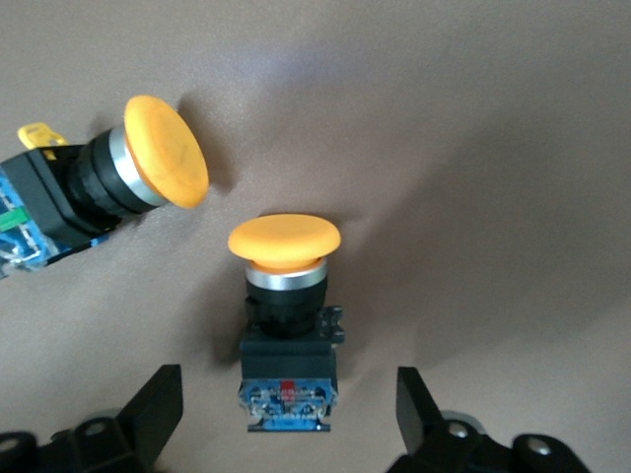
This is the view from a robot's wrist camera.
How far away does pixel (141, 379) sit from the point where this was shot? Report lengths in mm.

172 mm.

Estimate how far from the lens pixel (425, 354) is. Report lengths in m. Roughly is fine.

0.17 m.

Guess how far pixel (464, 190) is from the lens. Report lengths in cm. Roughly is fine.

15 cm.

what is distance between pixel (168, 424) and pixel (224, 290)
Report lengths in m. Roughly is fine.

0.05 m.

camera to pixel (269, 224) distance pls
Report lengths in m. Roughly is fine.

0.14 m.

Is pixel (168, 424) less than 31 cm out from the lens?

Yes.

